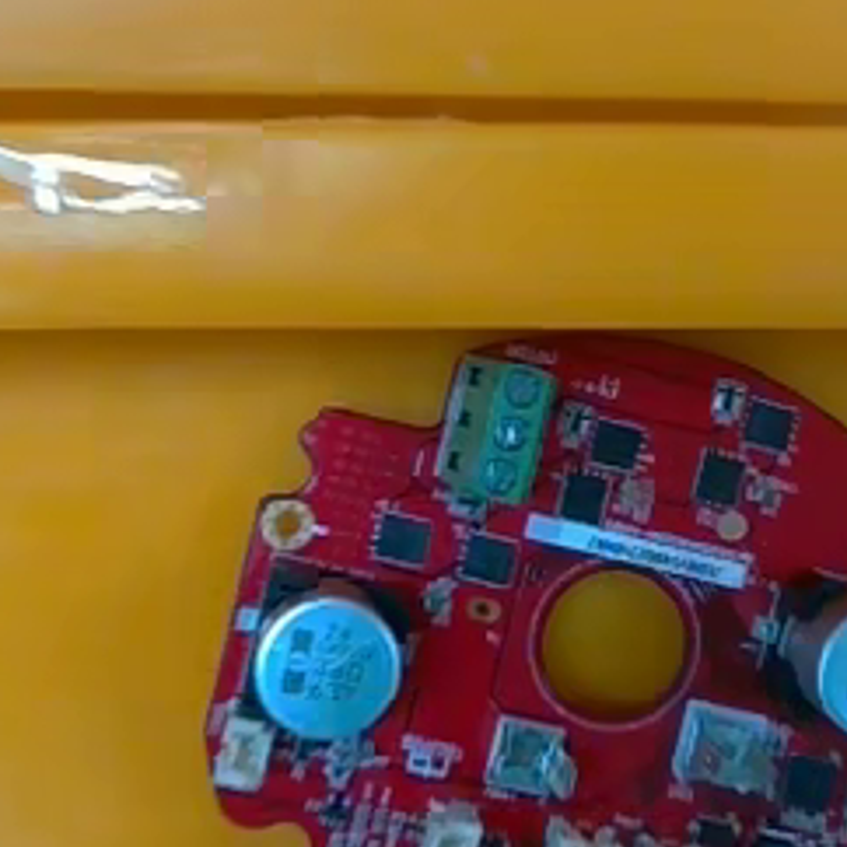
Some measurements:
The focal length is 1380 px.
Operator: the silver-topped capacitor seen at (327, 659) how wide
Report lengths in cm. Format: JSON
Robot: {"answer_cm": 1.7}
